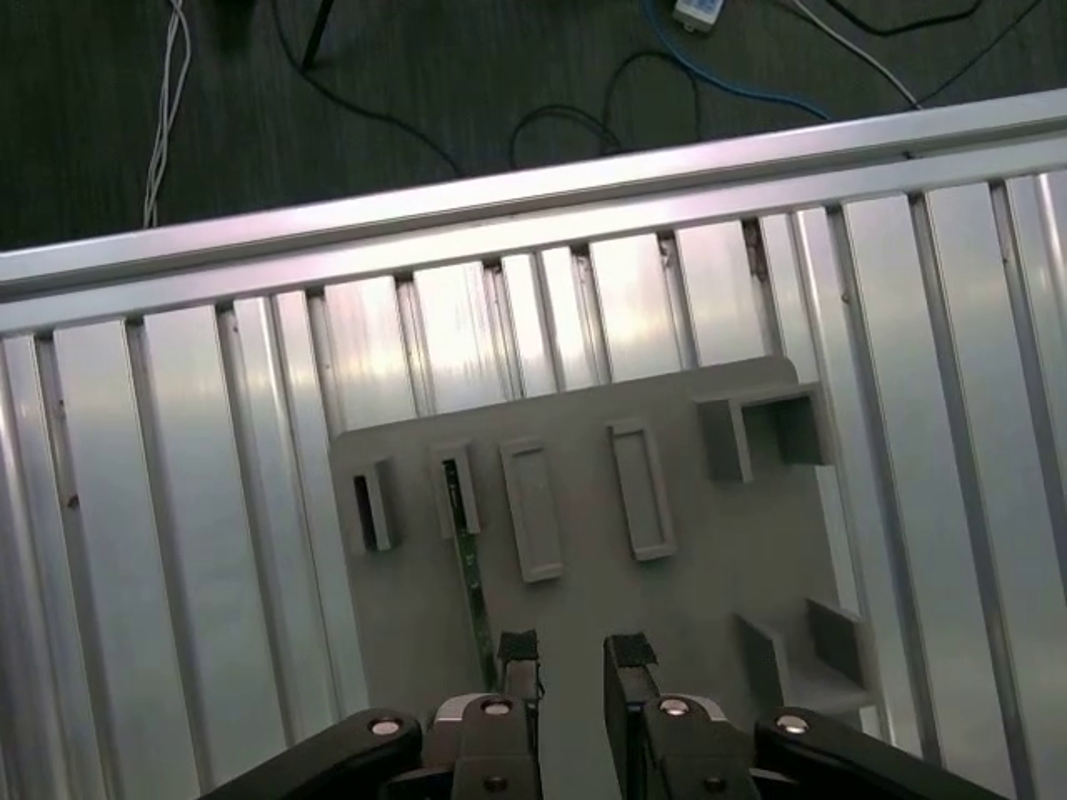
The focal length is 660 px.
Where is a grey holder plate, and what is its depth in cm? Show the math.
Pixel: (732, 550)
Edge pixels: (360, 634), (827, 552)
Apparent size = sqrt((827 - 360)^2 + (634 - 552)^2) = 474 px
Real size: about 20.5 cm
Depth = focal length * real size / apparent size = 660 * 20.5 / 474 = 28.5 cm
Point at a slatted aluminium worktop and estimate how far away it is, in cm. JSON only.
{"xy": [200, 499], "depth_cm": 28.6}
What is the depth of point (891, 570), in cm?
29.8
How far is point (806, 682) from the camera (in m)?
0.266
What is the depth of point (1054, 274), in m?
0.305
